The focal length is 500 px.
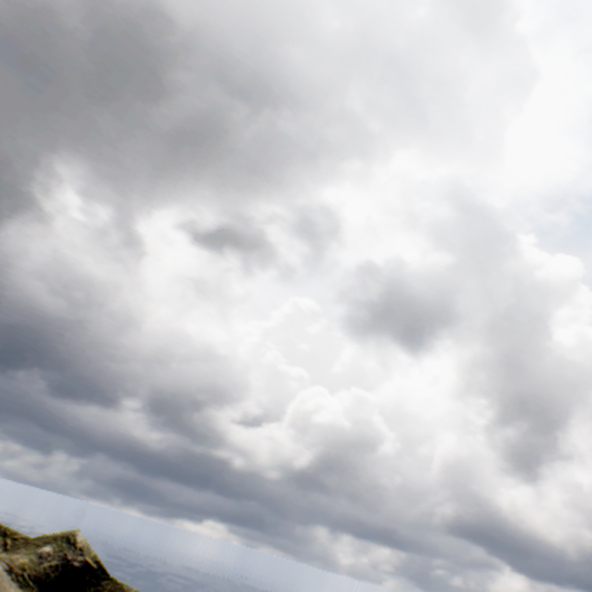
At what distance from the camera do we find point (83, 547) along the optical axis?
153 ft

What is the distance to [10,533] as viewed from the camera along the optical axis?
48.9m

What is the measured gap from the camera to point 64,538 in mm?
46553

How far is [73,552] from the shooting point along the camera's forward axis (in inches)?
1805

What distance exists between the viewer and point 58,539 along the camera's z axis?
1825 inches
